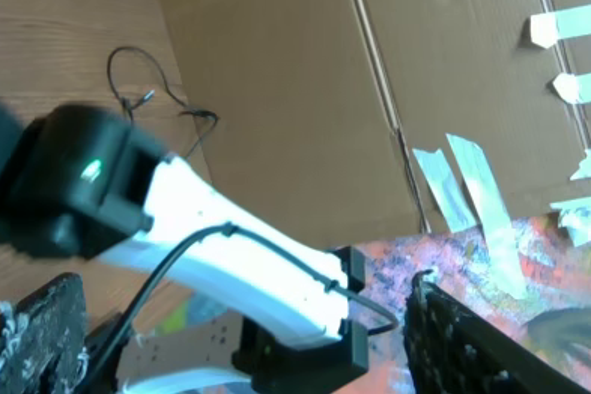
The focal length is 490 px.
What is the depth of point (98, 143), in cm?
27.5
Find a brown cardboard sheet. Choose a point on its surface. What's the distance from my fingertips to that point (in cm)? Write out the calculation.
Where the fingertips would meet: pixel (247, 300), depth: about 9.5 cm
Brown cardboard sheet: pixel (303, 155), depth: about 107.0 cm
Ahead = object depth - fingertip depth = 107.0 - 9.5 = 97.5 cm
Right of the fingertips: about 11.1 cm
Down from the fingertips: about 2.9 cm
Total distance = sqrt(ahead^2 + right^2 + down^2) = sqrt(97.5^2 + 11.1^2 + 2.9^2) = 98.2 cm
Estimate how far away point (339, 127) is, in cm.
103.1
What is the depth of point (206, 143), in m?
1.157
